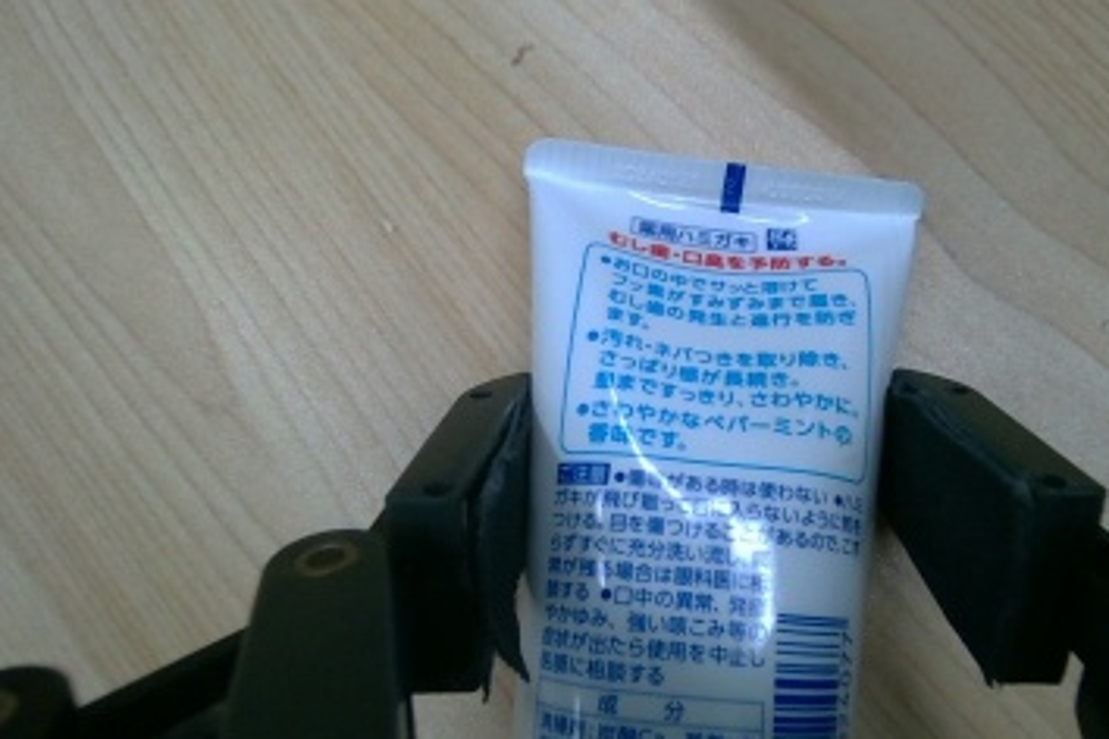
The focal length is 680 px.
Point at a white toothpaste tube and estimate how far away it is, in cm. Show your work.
Position in the image: (718, 270)
Edges: (535, 444), (879, 450)
Apparent span = sqrt((879 - 535)**2 + (450 - 444)**2) = 344 px
Actual span ~ 4.4 cm
Distance = focal length * actual span / apparent span = 680 * 4.4 / 344 = 8.7 cm
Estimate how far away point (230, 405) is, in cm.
10.9
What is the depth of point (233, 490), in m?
0.108
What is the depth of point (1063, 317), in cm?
11.2
